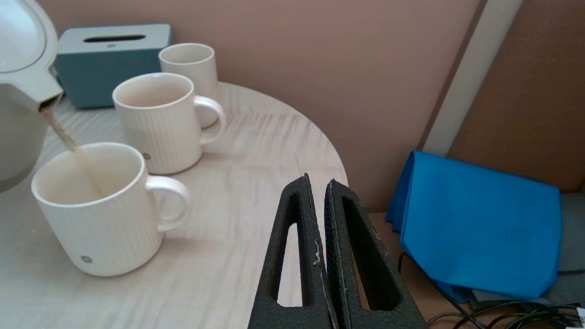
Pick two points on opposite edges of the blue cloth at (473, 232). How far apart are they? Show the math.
True size ≈ 25.8 cm
Edge pixels: (457, 299), (490, 169)
Apparent size = √((490 − 457)² + (299 − 169)²) = 134 px
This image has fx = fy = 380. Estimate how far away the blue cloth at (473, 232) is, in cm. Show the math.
Distance from the camera = focal length × true size / apparent size = 380 × 25.8 / 134 = 73.2 cm
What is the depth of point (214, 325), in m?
0.33
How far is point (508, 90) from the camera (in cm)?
66.3
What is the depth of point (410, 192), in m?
0.70
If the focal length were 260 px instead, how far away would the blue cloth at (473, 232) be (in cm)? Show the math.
Distance from the camera = focal length × true size / apparent size = 260 × 25.8 / 134 = 50.1 cm
